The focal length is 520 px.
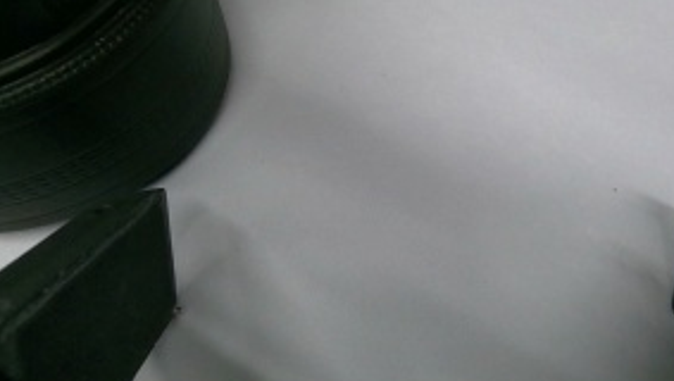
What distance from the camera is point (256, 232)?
126 mm

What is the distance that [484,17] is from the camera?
144 mm

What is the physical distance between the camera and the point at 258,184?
0.131m

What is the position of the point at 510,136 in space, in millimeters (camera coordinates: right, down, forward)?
(45, -14, 130)

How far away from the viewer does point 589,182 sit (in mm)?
123

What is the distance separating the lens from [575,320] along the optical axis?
0.112 m

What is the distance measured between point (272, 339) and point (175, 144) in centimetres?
5.2

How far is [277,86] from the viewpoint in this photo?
14.1 cm

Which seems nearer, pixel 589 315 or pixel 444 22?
pixel 589 315

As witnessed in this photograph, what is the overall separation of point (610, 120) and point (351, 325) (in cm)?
8.4

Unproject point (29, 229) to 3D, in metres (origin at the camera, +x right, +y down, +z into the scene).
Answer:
(-0.077, 0.010, 0.135)

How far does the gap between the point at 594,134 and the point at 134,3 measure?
11.0 centimetres

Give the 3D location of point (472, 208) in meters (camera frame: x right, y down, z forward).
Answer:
(0.033, 0.004, 0.123)

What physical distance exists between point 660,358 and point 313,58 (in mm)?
111

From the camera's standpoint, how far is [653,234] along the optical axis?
0.117 meters

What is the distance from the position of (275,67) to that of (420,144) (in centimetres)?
4.6

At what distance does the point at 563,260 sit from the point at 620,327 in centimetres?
1.8

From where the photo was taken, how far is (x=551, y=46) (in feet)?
0.454

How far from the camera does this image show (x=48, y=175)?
114 millimetres
